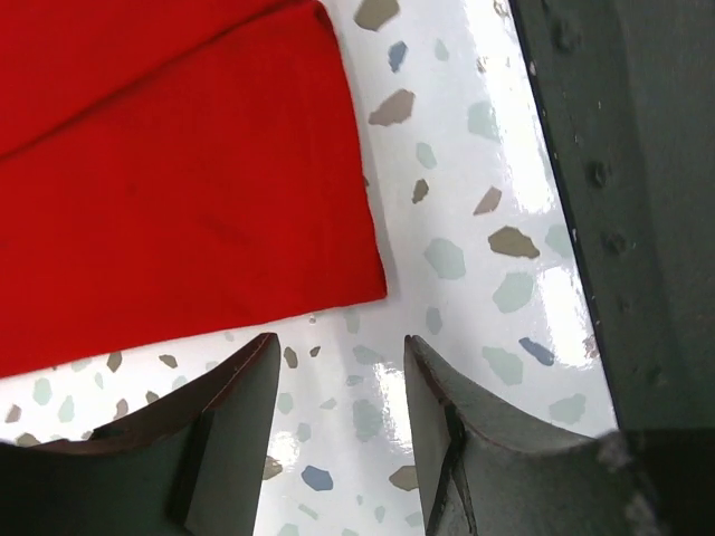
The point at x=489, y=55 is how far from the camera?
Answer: 17.1 cm
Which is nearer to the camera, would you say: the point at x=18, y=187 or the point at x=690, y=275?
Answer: the point at x=690, y=275
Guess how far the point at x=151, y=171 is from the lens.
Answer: 20.3 cm
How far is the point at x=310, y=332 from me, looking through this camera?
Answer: 19.9 cm
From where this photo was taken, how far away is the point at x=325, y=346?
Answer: 19.8 cm
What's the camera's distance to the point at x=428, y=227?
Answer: 18.3 cm
